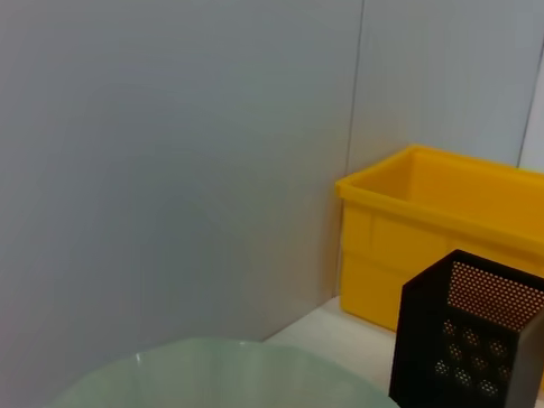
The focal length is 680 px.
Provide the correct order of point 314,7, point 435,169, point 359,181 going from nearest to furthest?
point 314,7 → point 359,181 → point 435,169

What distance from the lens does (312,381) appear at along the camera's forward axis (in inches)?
16.66

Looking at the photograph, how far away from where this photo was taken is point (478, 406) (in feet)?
1.313

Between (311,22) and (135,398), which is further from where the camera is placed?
(311,22)

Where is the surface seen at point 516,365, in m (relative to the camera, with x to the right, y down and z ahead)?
(0.135, 0.090, 0.382)

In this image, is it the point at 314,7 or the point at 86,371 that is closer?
the point at 86,371

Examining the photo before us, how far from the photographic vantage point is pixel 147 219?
0.399m

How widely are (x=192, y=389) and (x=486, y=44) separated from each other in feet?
1.571

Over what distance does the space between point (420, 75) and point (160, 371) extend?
14.09 inches

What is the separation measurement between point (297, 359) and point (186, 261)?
94 millimetres

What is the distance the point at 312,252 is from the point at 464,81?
0.264 m

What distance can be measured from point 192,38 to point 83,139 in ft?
0.290

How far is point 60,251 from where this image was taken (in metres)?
0.355

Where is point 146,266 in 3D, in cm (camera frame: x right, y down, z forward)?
(-7.6, 3.8, 40.9)

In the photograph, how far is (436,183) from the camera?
626mm

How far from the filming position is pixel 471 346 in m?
0.391

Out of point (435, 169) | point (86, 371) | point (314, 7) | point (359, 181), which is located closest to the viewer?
point (86, 371)

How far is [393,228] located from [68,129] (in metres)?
0.272

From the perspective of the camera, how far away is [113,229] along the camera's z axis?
380 mm

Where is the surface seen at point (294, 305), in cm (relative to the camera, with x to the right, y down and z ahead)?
(1.9, 8.4, 56.0)

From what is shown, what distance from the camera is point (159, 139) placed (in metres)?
0.389

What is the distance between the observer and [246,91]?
43.7 centimetres
